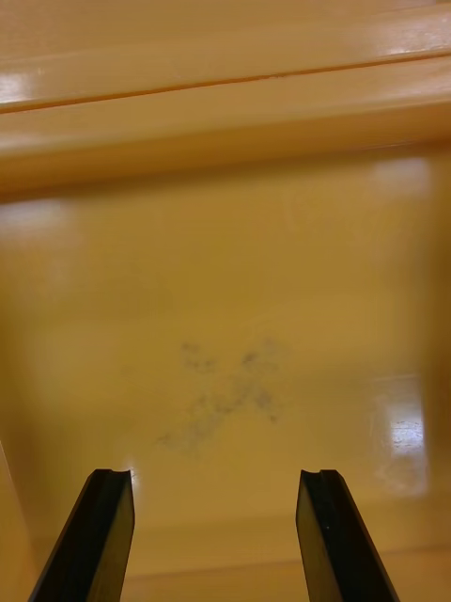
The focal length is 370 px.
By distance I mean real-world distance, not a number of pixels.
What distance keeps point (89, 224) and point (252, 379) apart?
0.420 feet

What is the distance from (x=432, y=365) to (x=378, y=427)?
51 millimetres

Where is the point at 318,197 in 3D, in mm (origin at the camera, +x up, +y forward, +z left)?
(55, 198, -54)

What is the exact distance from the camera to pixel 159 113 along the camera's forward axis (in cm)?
13.0

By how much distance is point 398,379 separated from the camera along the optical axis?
0.22 metres

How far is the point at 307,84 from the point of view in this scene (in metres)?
0.13

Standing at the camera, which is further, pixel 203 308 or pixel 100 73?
pixel 203 308

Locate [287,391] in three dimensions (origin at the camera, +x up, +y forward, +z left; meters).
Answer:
(-0.055, 0.225, -0.042)

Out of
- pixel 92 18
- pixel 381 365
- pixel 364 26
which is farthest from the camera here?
pixel 381 365

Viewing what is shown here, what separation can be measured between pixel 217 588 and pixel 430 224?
0.27 meters

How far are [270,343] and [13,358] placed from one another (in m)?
0.15

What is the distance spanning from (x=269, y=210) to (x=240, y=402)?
114 mm

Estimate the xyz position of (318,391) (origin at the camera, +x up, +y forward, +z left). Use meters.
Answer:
(-0.055, 0.225, -0.061)

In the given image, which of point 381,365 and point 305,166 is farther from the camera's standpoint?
point 381,365

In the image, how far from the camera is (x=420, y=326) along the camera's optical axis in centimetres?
21.6

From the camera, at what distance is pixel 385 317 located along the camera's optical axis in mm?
215

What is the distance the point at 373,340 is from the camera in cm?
21.8

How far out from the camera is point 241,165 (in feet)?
0.64

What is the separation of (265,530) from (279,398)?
0.325 ft

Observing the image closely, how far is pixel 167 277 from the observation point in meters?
0.21

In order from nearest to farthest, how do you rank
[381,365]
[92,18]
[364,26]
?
[364,26]
[92,18]
[381,365]

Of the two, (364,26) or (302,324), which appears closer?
(364,26)

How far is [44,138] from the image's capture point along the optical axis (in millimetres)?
132
